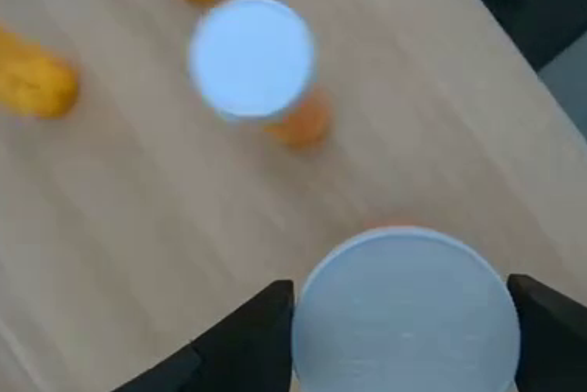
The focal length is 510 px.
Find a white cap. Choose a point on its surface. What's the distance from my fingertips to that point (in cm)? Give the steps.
Where the fingertips would meet: pixel (394, 301), depth ≈ 10.9 cm
White cap: pixel (406, 316), depth ≈ 9.4 cm
Forward = object depth - fingertip depth = 9.4 - 10.9 = -1.5 cm
Right of the fingertips ≈ 0.1 cm
Down from the fingertips ≈ 0.0 cm
Distance = √(forward² + right² + down²) = √((-1.5)² + 0.1² + 0.0²) = 1.5 cm
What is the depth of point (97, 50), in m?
0.17
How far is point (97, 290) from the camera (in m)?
0.17
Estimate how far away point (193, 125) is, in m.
0.17
